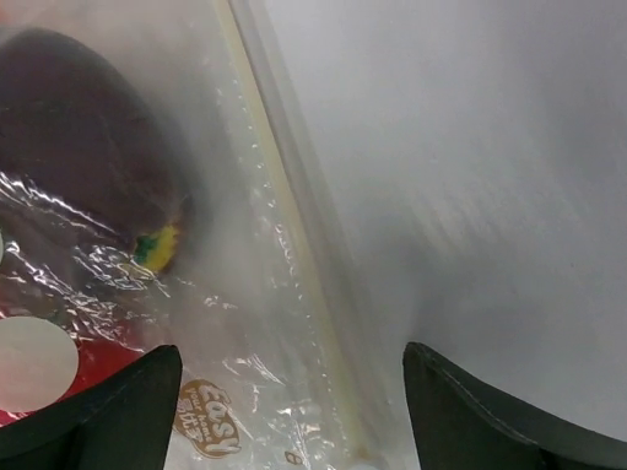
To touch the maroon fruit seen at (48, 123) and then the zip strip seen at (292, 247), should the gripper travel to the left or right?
right
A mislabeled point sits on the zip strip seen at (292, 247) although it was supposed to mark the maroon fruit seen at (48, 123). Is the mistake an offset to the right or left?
right
